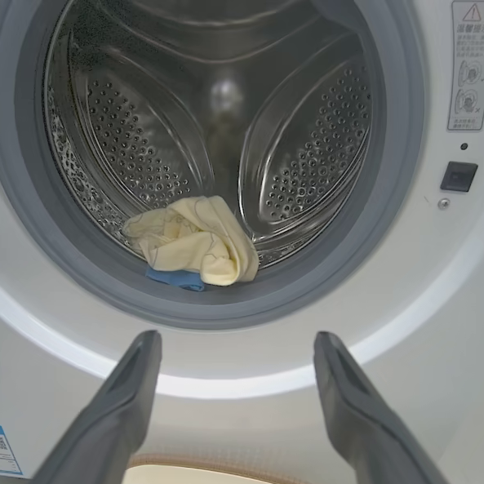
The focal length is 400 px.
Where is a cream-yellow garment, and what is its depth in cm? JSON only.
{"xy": [188, 235], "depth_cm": 41.7}
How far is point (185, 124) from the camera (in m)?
0.42
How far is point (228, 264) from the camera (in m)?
0.38
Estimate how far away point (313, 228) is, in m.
0.37
